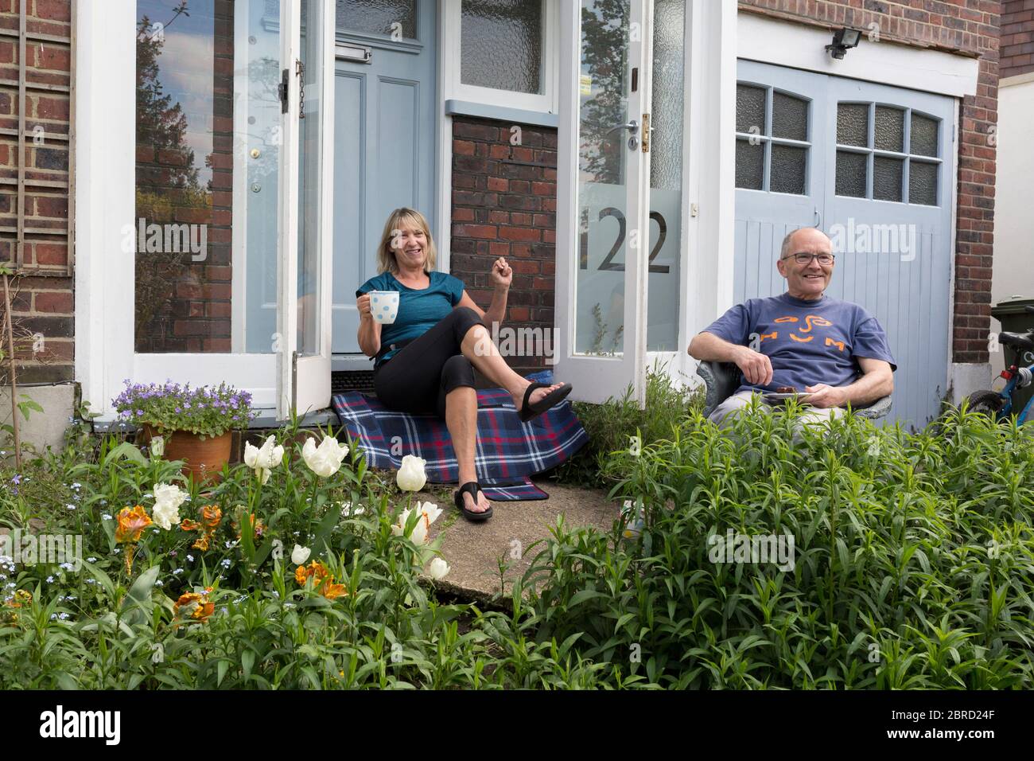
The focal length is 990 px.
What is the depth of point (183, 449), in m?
3.75
